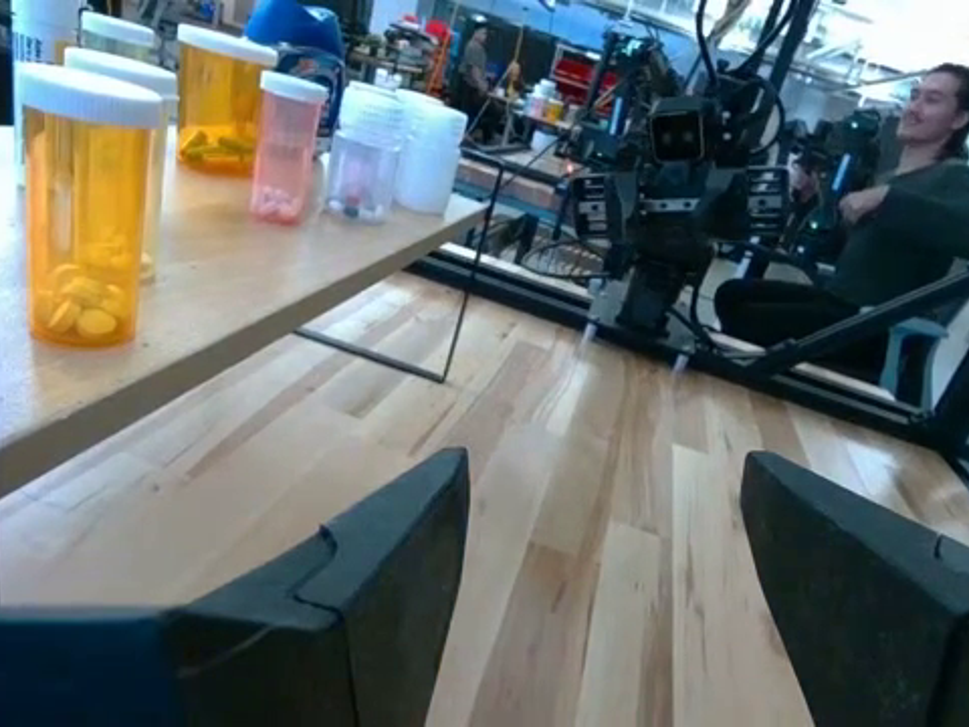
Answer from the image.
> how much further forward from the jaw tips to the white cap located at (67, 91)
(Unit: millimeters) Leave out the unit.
49
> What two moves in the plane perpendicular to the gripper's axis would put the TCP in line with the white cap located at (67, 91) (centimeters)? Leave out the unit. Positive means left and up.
+11.2, +6.3
